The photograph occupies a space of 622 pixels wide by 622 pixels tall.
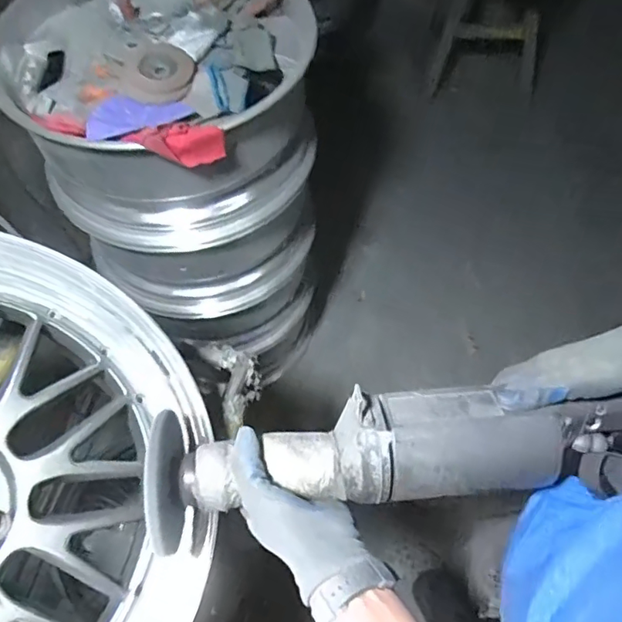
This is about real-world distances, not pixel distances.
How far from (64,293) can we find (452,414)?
0.414 metres

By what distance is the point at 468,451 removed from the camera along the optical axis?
1.529 feet

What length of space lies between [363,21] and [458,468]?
1.531m

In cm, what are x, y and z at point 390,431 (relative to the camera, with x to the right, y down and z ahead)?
(7.0, 10.6, 46.1)

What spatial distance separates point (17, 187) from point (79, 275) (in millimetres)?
595

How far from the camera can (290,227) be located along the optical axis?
103.6cm

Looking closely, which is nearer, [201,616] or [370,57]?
[201,616]

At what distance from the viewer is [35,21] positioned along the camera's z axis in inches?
33.15

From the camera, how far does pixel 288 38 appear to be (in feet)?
2.750

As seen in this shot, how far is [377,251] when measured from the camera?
164.8 centimetres

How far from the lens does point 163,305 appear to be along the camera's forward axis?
103.8 cm

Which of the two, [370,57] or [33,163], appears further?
[370,57]

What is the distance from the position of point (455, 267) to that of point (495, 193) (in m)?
0.545

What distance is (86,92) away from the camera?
0.729 meters

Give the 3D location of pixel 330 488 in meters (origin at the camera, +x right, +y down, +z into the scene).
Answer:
(0.018, 0.165, 0.484)

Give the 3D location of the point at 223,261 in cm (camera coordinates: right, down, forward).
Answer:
(-16.4, -9.3, 97.6)

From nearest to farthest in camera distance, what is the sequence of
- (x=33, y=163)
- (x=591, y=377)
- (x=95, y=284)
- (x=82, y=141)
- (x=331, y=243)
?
(x=591, y=377) → (x=95, y=284) → (x=82, y=141) → (x=33, y=163) → (x=331, y=243)

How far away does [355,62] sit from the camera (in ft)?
5.729

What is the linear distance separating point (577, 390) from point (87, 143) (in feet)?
2.125

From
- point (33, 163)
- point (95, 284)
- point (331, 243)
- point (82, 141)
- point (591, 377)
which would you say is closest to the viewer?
point (591, 377)

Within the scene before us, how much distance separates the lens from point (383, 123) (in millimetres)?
1952

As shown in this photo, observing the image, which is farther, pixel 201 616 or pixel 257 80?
pixel 201 616

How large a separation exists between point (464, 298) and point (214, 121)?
117.5 centimetres
